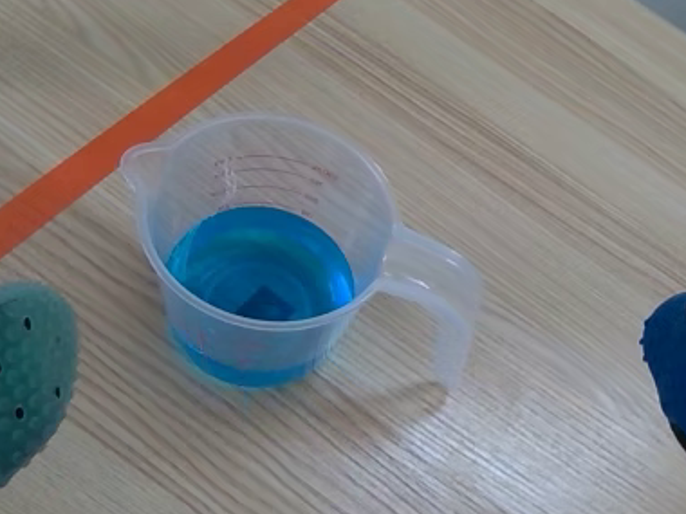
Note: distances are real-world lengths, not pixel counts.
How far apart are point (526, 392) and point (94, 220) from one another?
8.61 inches

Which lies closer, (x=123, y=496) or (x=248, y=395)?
(x=123, y=496)

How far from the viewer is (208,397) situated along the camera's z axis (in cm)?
30.7

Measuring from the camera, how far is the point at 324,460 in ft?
0.990

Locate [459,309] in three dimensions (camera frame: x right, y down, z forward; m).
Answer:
(0.047, 0.021, 0.280)

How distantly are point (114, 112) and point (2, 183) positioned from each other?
0.212 feet

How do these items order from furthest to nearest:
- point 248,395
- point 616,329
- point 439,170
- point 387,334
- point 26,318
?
point 439,170 > point 616,329 > point 387,334 > point 248,395 > point 26,318

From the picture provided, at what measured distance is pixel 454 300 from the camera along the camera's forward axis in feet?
0.903

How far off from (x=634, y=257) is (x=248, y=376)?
23.5cm

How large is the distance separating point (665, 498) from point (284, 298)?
0.206 meters

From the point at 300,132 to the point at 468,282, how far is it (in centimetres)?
8.8

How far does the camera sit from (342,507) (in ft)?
0.961

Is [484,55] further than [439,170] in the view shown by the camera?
Yes

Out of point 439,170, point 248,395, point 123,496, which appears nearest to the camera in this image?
point 123,496

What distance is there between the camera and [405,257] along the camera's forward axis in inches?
10.42

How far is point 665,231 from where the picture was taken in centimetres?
40.7

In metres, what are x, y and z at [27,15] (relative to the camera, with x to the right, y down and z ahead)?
(-0.164, -0.126, 0.398)

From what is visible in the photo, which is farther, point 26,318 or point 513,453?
point 513,453

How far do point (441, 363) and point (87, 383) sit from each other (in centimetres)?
15.3

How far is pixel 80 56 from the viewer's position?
0.390 metres

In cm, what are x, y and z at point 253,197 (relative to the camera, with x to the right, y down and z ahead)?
(-3.8, -2.5, 31.2)

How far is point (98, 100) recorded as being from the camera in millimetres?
378

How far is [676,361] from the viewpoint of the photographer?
10.0 cm
